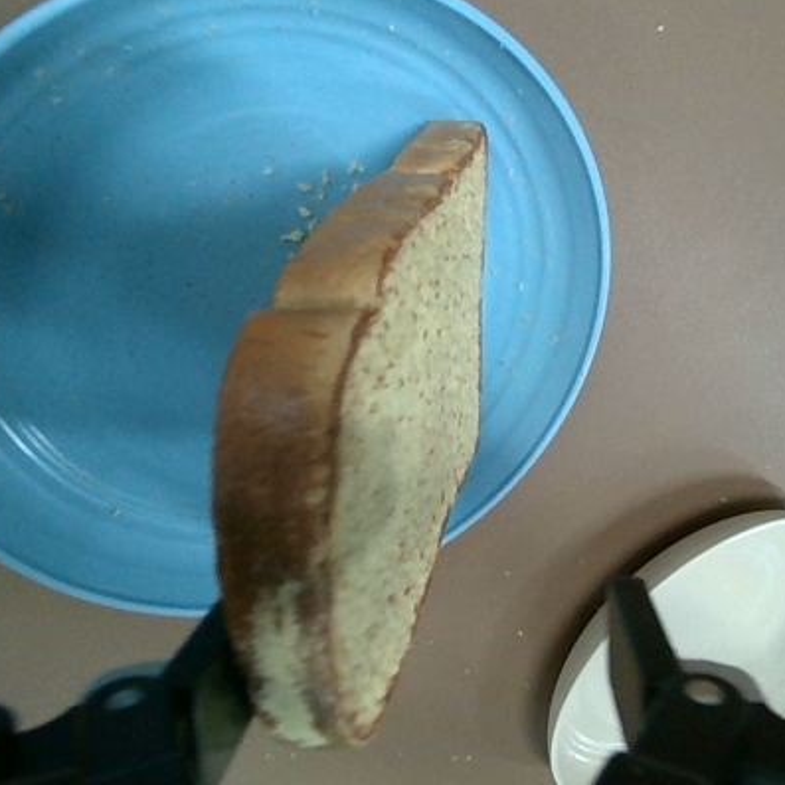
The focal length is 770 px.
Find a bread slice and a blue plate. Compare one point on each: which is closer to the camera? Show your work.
Bread slice: at (366, 430), depth ≈ 10.5 cm
Blue plate: at (64, 273), depth ≈ 19.5 cm
Comparison: 10.5 < 19.5
Answer: bread slice
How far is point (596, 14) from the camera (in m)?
0.235
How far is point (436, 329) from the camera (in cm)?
14.1
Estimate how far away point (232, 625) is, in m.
0.100
